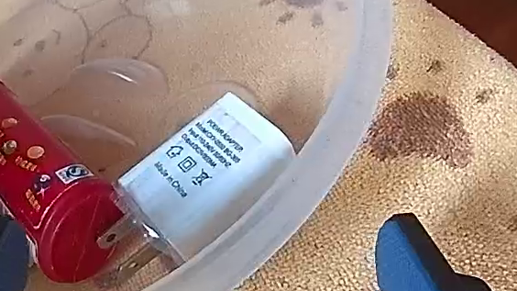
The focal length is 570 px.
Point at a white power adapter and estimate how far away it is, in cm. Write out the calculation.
Pixel: (203, 168)
Edges: (142, 229), (273, 124)
Span in pixels = √((273 - 142)² + (229 - 124)²) = 168 px
Real span ≈ 4.5 cm
Depth = focal length · real span / span in pixels = 570 · 4.5 / 168 = 15.3 cm
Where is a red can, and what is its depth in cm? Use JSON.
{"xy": [33, 168], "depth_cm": 15.8}
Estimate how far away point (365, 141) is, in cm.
16.5
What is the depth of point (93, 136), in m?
0.207
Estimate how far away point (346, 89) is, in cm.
13.6
